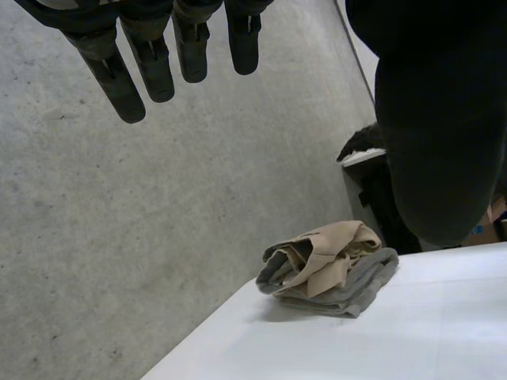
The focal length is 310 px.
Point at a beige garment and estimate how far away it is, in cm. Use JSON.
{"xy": [321, 255], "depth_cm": 52.9}
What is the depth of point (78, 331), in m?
0.575
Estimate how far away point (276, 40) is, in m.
1.511
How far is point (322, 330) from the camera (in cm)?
53.1
